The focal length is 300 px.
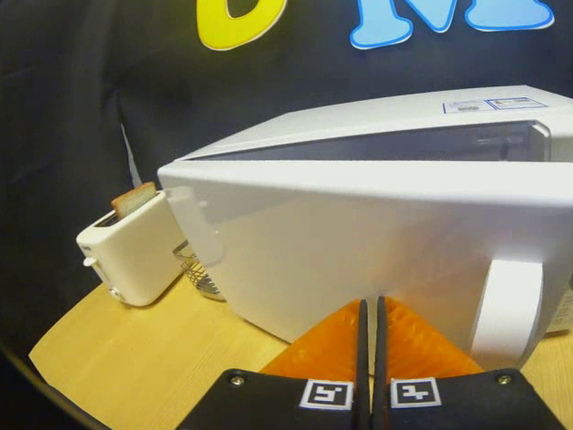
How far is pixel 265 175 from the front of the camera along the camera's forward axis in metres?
0.15

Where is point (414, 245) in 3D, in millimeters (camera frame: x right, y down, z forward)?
(50, 15, 110)

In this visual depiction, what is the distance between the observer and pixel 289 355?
0.10 metres

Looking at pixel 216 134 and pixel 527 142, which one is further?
pixel 216 134

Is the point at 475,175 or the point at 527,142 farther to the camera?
the point at 527,142

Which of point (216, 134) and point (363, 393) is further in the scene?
point (216, 134)

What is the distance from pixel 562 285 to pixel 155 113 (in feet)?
3.00

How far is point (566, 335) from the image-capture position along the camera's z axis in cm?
16.7

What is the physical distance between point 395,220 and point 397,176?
20 mm

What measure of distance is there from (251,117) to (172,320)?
18.98 inches

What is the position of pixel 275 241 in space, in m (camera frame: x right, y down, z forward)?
(-0.007, 0.018, 0.176)

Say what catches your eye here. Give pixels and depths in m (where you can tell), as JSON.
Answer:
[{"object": "toaster", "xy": [131, 255], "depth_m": 0.461}, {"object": "microwave", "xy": [421, 209], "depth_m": 0.099}, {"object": "table", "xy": [149, 373]}]

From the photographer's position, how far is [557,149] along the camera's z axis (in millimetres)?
98

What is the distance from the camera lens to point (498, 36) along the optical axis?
0.954 feet

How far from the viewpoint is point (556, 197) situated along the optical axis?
6.5 centimetres

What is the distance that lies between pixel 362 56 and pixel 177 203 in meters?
0.41

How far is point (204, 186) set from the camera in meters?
0.20

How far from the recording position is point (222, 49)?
0.57m
